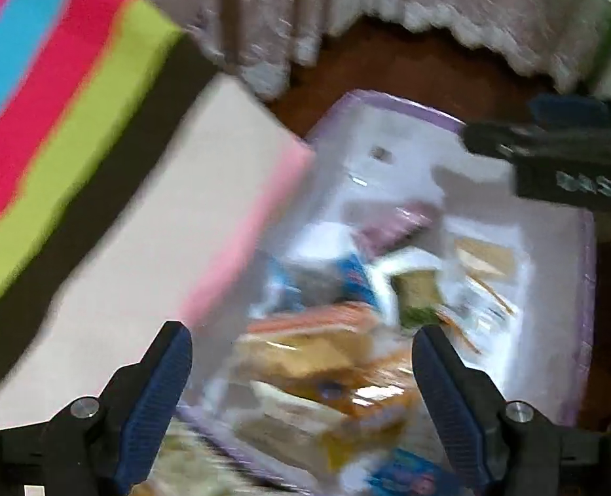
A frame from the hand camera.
How far back from the lens is the spot at pixel (406, 171)?
A: 40.5 centimetres
B: 25.5 centimetres
A
Need depth of the spot at pixel (139, 410) from the camera.
A: 17.4 centimetres
B: 26.1 centimetres
C: 11.6 centimetres
D: 7.7 centimetres
D
camera distance: the spot at pixel (33, 249) less than the spot at pixel (501, 89)?
A: Yes
B: No
A
How much distance lies between the spot at pixel (406, 171) and the spot at pixel (33, 249), point to point?
A: 49.0 centimetres
B: 34.6 centimetres
C: 24.4 centimetres
B
Give me the depth of the spot at pixel (203, 468).
A: 10.5 centimetres
B: 15.0 centimetres
B
